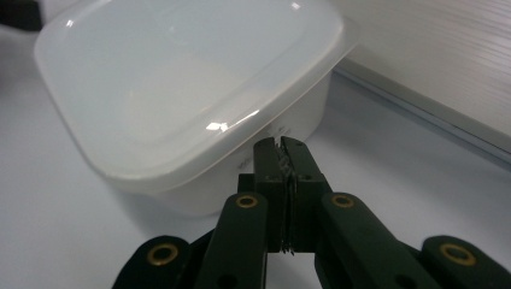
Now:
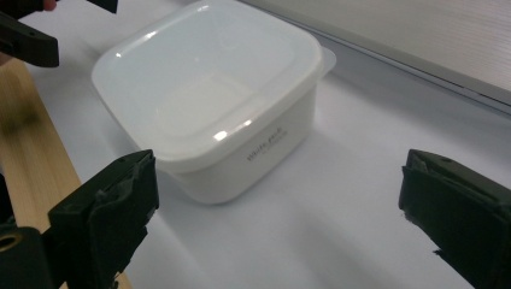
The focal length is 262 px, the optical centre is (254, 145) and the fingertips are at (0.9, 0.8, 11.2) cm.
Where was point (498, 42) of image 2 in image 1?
[479, 52]
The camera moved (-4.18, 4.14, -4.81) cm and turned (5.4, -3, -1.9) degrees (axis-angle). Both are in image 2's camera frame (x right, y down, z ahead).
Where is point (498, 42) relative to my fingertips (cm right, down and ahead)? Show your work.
In image 1: (479, 52)
Lens distortion: small
Corrected for the turn = (479, 52) rotated by (-5.4, 3, 1.9) degrees = (500, 83)
Disparity in y = 83 - 42 = 41 px
Pixels from centre = 83 - 145 = -62 px
Depth = (focal length * move down - pixels from centre * move ahead) / disparity = (262 * 4.14 - (-62) * (-4.81)) / 41 = (1084.68 - 298.22) / 41 = 786.46 / 41 = 19.2 cm
Right of the camera = (x - centre x) * depth / focal length = (498 - 254) * 19.2 / 262 = 17.9 cm
Down from the camera = (y - centre y) * depth / focal length = (42 - 145) * 19.2 / 262 = -7.5 cm
From the fingertips = (right, down, depth) - fingertips = (17.9, -7.5, 19.2) - (0.9, 0.8, 11.2) = (17.0, -8.3, 8.0) cm
Would the fingertips close on that exact spot? no
